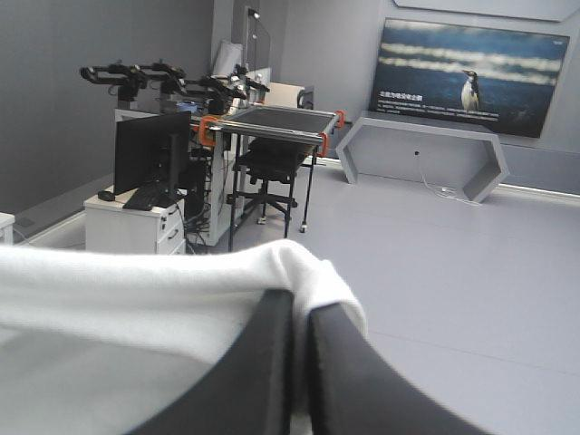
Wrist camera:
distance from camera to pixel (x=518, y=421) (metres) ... 1.873
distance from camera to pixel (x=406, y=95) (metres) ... 5.064
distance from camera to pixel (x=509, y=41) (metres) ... 4.656
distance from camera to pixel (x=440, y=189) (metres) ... 5.087
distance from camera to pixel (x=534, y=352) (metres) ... 2.359
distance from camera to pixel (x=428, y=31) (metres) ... 4.821
